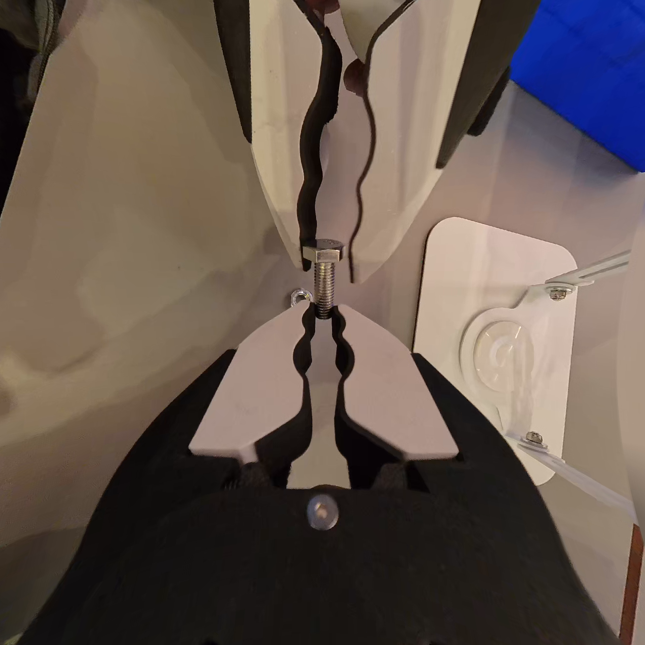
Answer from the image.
checking depth order, the point at column 340, row 144 or the point at column 301, row 259 nearer the camera?
[A] the point at column 340, row 144
[B] the point at column 301, row 259
=> [B] the point at column 301, row 259
What is the true 3D distance from the point at column 28, row 4 to the point at column 282, row 216?
[A] 38.0 centimeters
[B] 22.5 centimeters
[C] 13.3 centimeters
=> [B] 22.5 centimeters
What's the z-distance of the point at column 109, row 451 from the camera?
[A] 79.2 centimeters
[B] 8.3 centimeters
[C] 37.3 centimeters
[D] 17.6 centimeters
=> [D] 17.6 centimeters
